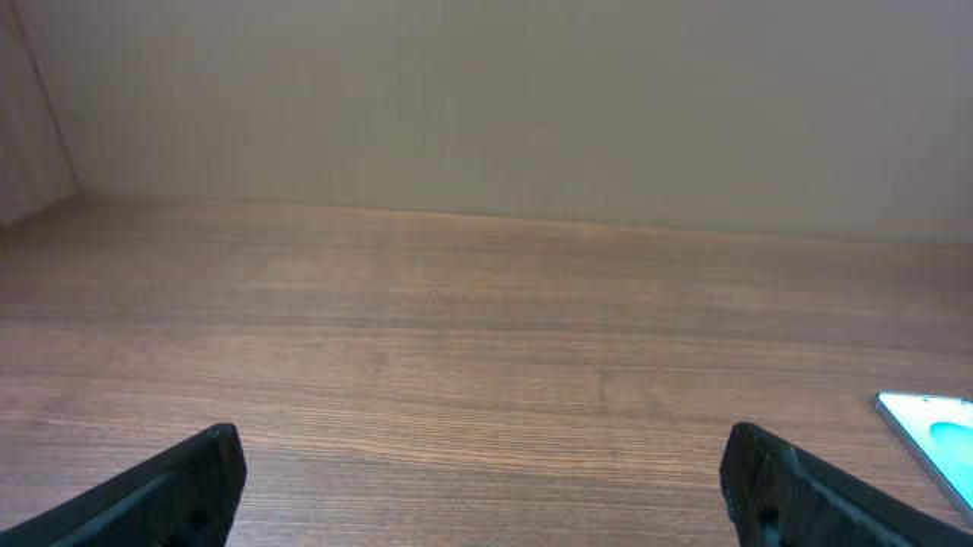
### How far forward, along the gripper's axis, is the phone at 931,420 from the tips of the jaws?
Roughly 191 millimetres ahead of the tips.

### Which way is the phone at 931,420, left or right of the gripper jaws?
The answer is right.

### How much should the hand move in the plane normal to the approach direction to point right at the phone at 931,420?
Move the gripper 310 millimetres right and 169 millimetres down.

